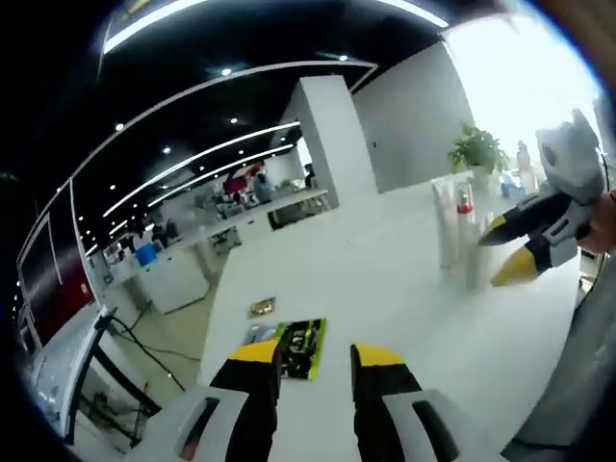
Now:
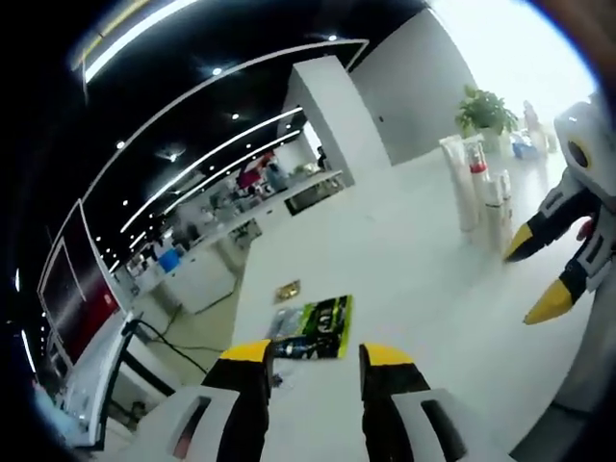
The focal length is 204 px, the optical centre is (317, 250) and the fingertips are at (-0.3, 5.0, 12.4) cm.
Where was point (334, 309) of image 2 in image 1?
[307, 331]
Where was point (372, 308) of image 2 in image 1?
[348, 330]
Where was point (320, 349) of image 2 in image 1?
[290, 369]
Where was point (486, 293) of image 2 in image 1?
[460, 327]
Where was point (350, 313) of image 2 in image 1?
[323, 337]
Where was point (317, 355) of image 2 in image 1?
[287, 375]
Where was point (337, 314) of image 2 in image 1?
[310, 336]
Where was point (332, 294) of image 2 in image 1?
[306, 316]
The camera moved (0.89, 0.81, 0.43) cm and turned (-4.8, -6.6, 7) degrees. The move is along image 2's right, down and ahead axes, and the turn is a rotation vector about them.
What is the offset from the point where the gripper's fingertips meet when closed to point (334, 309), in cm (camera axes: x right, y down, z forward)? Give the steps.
Match in image 1: (307, 331)
Lens distortion: small
Without the rotation = (307, 331) rotated by (4.8, 6.6, -7) degrees = (339, 311)
Shift in x = 339 - 334 = 5 px, too small to triangulate
Depth by eye ≈ 32.8 cm
Right of the camera ≈ 2.8 cm
Down from the camera ≈ 9.8 cm
From the fingertips = (right, down, depth) - fingertips = (2.8, 9.8, 32.8) - (-0.3, 5.0, 12.4) = (3.1, 4.8, 20.4) cm
Would closing now pinch that exact spot? no
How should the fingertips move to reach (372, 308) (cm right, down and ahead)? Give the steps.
Match in image 1: (348, 330)
Lens distortion: small
Without the rotation = (348, 330) rotated by (4.8, 6.6, -7) degrees = (380, 307)
Shift in x = 380 - 372 = 8 px, too small to triangulate
Depth by eye ≈ 29.3 cm
Right of the camera ≈ 8.4 cm
Down from the camera ≈ 8.9 cm
From the fingertips = (right, down, depth) - fingertips = (8.4, 8.9, 29.3) - (-0.3, 5.0, 12.4) = (8.7, 3.9, 16.9) cm
Would closing now pinch that exact spot? no
